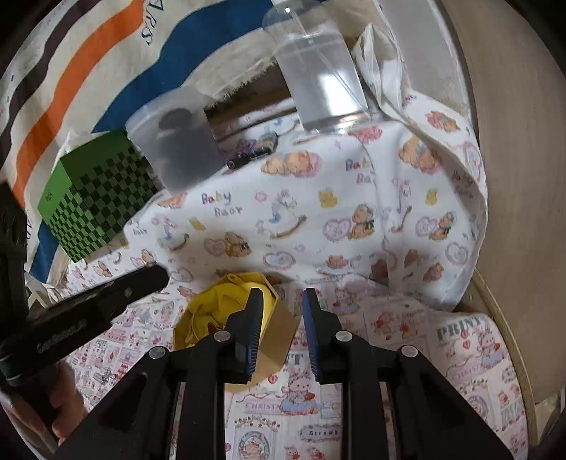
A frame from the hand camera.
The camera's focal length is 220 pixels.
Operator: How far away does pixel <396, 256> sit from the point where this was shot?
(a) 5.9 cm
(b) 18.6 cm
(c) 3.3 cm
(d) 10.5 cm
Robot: b
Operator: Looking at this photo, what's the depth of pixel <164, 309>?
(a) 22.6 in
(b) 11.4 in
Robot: b
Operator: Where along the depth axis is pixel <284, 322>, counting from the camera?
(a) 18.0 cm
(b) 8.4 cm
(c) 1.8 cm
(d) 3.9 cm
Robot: a
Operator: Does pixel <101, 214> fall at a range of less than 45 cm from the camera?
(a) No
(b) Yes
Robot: b
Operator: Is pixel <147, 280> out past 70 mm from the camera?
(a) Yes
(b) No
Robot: a
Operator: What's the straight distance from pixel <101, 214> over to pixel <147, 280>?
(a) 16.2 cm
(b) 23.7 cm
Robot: a
